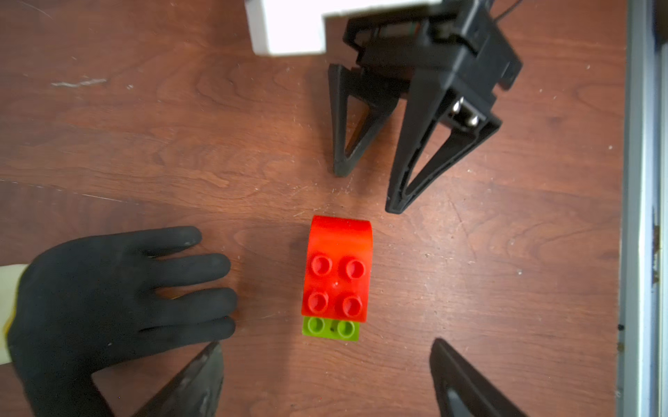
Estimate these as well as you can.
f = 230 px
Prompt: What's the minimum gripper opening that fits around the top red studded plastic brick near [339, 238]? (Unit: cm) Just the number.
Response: 3.3

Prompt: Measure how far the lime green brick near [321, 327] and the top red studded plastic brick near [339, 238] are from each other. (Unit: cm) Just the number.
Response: 4.9

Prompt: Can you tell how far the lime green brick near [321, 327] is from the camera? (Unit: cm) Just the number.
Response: 13.1

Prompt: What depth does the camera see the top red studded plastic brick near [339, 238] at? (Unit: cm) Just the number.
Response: 12.3

